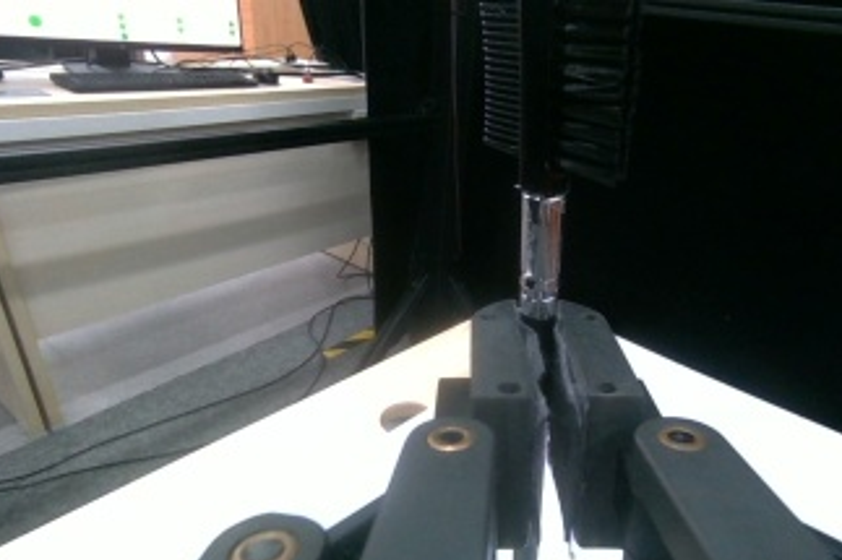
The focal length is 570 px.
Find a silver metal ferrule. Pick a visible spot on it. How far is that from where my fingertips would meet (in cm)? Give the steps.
Where the fingertips would meet: at (532, 345), depth ≈ 11.2 cm
Silver metal ferrule: at (543, 209), depth ≈ 9.2 cm
Forward = object depth - fingertip depth = 9.2 - 11.2 = -2.0 cm
Right of the fingertips ≈ 0.0 cm
Down from the fingertips ≈ -2.3 cm
Straight-line distance = sqrt(forward^2 + right^2 + down^2) = sqrt((-2.0)^2 + 0.0^2 + (-2.3)^2) = 3.0 cm
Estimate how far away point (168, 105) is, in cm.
119.4
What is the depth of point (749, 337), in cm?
113.7
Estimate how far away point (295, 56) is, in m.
1.85
